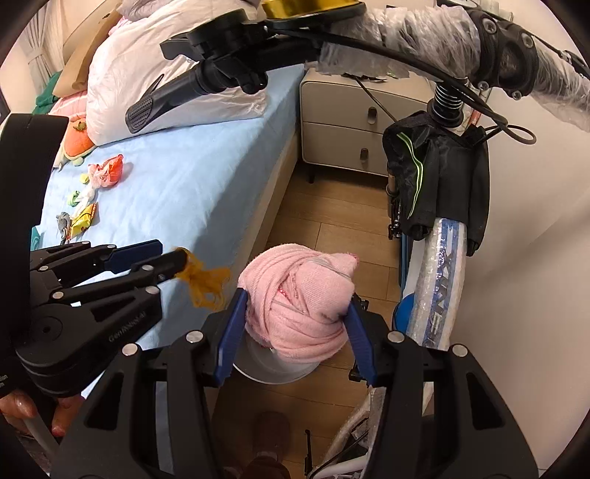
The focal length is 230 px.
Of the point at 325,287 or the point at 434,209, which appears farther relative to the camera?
the point at 434,209

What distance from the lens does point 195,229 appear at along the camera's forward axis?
1.031 feet

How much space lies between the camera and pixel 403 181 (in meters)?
0.25

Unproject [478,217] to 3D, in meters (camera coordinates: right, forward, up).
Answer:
(0.181, 0.168, 0.019)

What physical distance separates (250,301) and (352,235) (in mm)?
762

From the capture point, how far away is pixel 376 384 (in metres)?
0.06

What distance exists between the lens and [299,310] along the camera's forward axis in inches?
4.10

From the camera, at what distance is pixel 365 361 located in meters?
0.07

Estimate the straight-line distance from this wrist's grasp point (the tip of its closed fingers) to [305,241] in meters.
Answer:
0.70

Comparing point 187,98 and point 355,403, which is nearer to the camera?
point 187,98

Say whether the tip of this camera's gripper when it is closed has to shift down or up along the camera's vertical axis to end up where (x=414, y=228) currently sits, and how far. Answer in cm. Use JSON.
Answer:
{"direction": "up", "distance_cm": 4.5}

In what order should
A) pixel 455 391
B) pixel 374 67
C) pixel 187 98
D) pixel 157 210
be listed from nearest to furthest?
pixel 455 391
pixel 374 67
pixel 187 98
pixel 157 210

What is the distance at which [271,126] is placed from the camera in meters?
0.49

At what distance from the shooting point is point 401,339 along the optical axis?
72mm

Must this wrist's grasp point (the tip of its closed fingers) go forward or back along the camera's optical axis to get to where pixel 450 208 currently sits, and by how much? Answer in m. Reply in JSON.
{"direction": "forward", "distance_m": 0.048}

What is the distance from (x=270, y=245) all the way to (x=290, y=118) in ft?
1.48

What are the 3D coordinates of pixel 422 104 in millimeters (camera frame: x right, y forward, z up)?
(369, 497, 385)

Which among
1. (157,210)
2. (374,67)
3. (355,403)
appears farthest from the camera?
(355,403)

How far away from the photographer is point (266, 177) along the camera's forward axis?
1.770 ft

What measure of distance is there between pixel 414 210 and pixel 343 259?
13.2cm

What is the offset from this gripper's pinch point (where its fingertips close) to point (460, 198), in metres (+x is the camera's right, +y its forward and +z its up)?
(0.160, 0.047, 0.075)

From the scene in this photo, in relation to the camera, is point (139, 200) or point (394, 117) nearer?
point (139, 200)

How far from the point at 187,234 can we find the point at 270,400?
0.59m

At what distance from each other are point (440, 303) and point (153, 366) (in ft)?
0.70

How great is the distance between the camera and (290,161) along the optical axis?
0.74 meters

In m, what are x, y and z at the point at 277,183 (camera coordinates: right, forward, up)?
(-0.051, 0.646, 0.155)

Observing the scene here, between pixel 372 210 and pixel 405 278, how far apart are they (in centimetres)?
54.0
